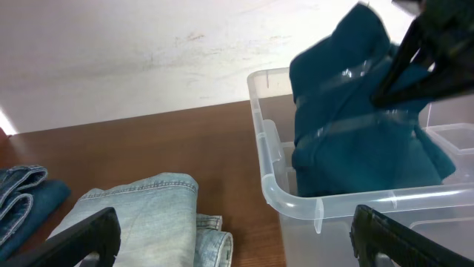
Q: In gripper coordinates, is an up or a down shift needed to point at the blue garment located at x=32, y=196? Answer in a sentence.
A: In gripper coordinates, pointing straight at the blue garment located at x=32, y=196 requires the gripper to move down.
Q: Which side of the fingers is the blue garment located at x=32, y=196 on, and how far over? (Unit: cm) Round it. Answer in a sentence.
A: The off-center distance of the blue garment located at x=32, y=196 from the gripper centerline is 26 centimetres left.
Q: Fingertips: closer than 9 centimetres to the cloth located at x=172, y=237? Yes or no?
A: no
